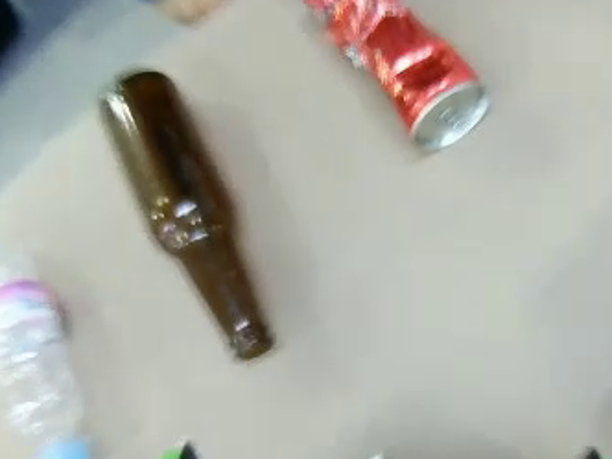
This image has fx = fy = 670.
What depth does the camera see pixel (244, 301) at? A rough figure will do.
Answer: 37 centimeters.
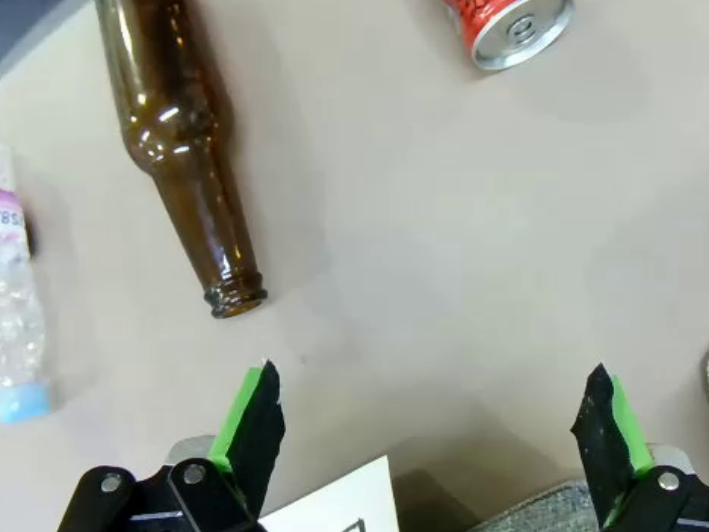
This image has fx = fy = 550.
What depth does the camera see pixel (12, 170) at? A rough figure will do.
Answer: 30 centimeters.
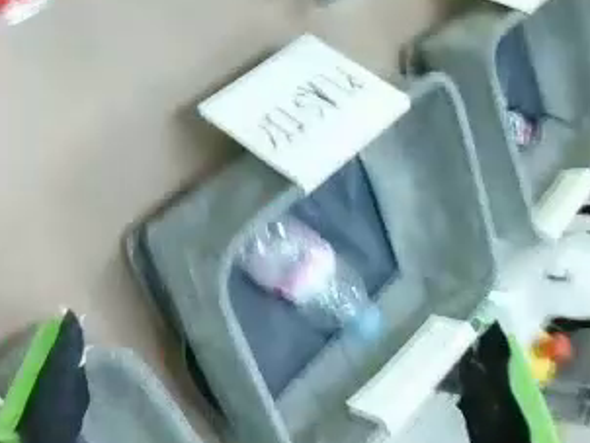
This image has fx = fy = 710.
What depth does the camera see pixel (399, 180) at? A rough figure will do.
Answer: 64 centimeters.
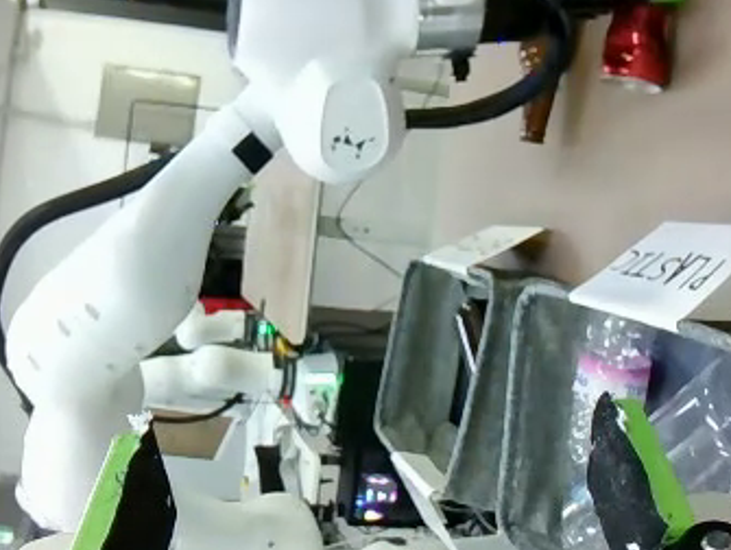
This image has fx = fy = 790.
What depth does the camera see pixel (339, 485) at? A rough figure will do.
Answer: 199 centimeters.
